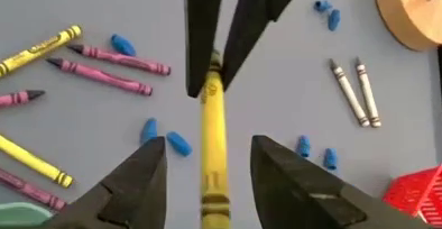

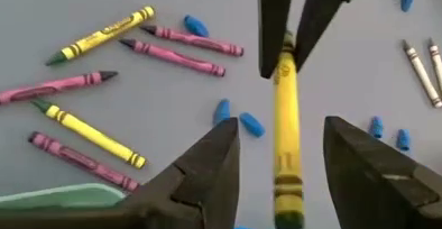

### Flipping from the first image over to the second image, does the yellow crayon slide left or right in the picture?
right

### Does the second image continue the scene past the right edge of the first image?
no

